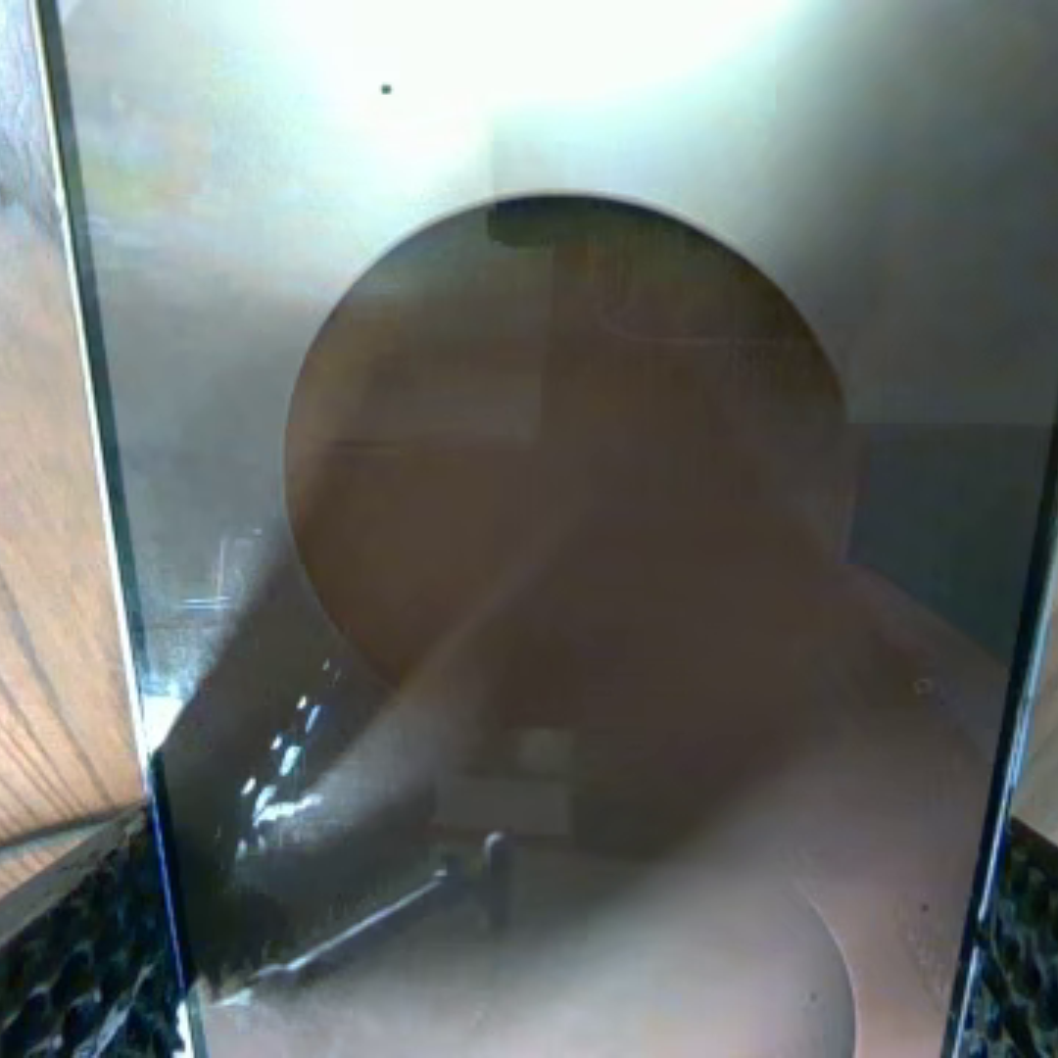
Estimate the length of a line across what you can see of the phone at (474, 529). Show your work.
Real span ≈ 8.2 cm
Endpoints: (113, 529), (1056, 529)
Span in pixels = 1056 − 113 = 943 px
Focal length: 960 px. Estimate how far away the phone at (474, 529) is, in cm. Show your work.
Distance = focal length × real span ÷ span in pixels = 960 × 8.2 ÷ 943 = 8.3 cm
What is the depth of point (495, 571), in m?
0.085
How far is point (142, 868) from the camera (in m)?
0.082
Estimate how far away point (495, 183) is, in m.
0.074
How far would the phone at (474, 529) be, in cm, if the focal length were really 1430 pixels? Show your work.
Distance = focal length × real span ÷ span in pixels = 1430 × 8.2 ÷ 943 = 12.4 cm
